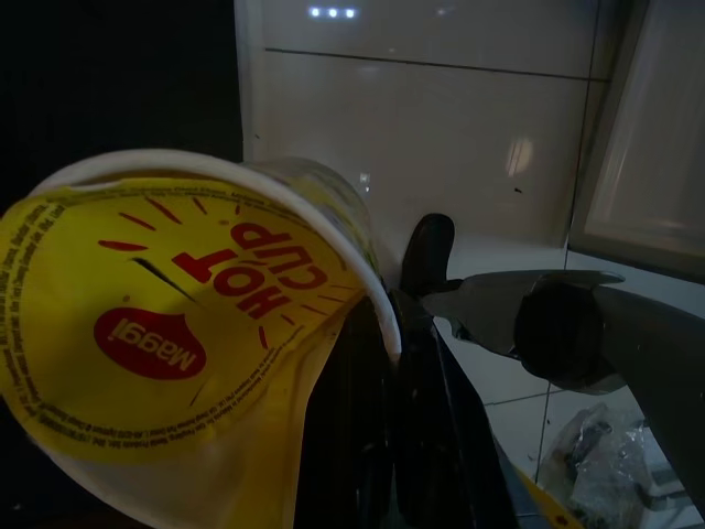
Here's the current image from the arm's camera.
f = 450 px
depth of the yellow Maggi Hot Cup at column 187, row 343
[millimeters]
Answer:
Roughly 118mm.
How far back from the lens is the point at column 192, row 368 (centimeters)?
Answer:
11.9cm from the camera.
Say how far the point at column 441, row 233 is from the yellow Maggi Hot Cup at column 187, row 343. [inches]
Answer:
Straight line: 23.4in.
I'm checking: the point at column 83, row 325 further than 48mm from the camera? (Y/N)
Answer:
Y
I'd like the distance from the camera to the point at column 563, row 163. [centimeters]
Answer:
I'd say 73.7cm.
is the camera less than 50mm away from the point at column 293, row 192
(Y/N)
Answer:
N
